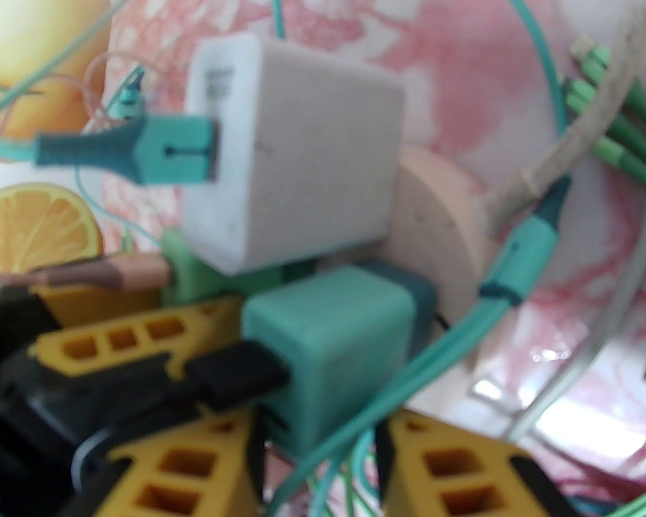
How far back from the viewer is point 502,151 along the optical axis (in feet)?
0.376

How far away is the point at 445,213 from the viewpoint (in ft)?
0.334

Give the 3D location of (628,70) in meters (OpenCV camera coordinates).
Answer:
(0.069, -0.040, 0.065)

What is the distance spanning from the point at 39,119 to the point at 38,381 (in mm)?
480

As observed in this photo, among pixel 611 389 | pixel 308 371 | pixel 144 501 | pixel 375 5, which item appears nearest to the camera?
pixel 144 501

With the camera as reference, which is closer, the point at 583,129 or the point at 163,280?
the point at 583,129

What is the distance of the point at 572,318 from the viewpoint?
10.7cm

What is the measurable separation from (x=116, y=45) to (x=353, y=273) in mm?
417

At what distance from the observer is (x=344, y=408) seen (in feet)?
0.285

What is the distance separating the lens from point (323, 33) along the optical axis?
0.512 feet

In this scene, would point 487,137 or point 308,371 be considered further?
point 487,137

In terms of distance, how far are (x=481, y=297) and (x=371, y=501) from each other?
0.154 metres

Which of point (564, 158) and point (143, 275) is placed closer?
point (564, 158)

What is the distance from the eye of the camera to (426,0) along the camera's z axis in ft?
0.392

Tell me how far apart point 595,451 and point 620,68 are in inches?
4.60

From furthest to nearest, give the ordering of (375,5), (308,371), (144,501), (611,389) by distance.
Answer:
(375,5) → (611,389) → (308,371) → (144,501)

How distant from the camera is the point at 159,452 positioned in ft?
0.219

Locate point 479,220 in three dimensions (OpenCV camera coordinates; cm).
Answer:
(4.2, -1.0, 10.6)

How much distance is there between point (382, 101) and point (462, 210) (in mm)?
35

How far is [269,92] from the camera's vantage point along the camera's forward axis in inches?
2.89

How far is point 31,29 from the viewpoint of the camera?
34.1cm

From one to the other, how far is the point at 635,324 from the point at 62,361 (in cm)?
15.1

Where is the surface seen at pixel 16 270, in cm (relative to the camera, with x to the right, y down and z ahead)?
(-41.0, 2.7, 43.3)
